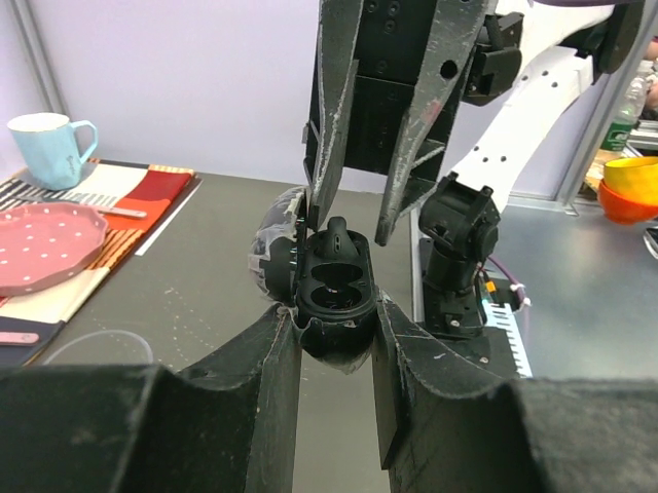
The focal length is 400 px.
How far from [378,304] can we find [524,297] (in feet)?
1.580

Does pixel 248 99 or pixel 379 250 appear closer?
pixel 379 250

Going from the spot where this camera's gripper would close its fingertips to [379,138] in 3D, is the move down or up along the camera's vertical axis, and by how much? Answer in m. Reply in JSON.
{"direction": "up", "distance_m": 0.077}

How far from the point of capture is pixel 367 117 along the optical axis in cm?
20.7

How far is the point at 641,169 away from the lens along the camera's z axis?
25.70 inches

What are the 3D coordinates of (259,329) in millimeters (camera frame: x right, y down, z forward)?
(-19, 21, 104)

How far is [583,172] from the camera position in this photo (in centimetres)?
73.1

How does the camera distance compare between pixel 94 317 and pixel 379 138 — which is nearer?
pixel 379 138

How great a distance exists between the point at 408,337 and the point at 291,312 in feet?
0.115

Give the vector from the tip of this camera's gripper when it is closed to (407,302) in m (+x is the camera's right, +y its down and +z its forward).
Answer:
(0.095, 0.053, 0.377)

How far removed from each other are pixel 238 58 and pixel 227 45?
0.025 m

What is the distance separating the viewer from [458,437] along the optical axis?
0.047 m

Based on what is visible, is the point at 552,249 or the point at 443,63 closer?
the point at 443,63

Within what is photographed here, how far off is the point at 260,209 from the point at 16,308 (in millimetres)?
358

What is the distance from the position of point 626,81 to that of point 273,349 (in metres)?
0.784

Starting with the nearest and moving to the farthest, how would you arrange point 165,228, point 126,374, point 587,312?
point 126,374
point 587,312
point 165,228

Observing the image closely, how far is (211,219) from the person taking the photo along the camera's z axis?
2.137ft

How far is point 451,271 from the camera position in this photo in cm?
49.9

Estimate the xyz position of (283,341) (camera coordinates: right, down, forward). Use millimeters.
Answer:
(-12, 22, 95)

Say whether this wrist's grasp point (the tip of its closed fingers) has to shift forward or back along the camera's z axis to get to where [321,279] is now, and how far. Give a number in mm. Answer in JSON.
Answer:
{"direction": "back", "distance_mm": 21}

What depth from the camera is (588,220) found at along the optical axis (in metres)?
0.725

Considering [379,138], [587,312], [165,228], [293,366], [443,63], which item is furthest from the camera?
[165,228]

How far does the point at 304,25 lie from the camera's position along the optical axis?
65.4 cm

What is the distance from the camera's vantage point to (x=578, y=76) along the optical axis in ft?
1.425

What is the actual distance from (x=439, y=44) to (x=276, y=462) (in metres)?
0.167

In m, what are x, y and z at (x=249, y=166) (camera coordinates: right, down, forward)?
(-0.173, -0.163, 0.817)

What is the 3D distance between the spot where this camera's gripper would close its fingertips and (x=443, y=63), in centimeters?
11.0
